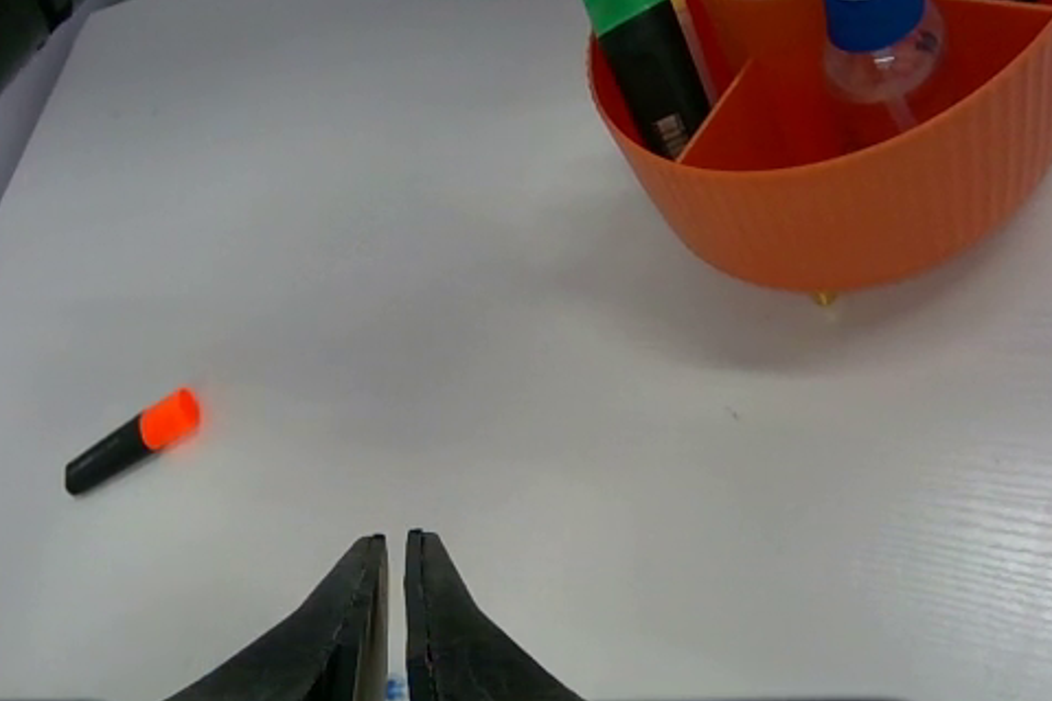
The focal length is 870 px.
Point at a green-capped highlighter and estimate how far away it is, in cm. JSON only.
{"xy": [630, 9], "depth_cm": 28.7}
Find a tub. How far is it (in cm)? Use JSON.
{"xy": [862, 196], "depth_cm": 25.8}
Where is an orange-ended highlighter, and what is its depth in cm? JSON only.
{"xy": [136, 443], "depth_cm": 50.1}
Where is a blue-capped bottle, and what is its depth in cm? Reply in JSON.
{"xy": [873, 9], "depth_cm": 22.2}
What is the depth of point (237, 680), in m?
0.088
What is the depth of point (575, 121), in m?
0.428
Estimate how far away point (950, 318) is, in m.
0.298
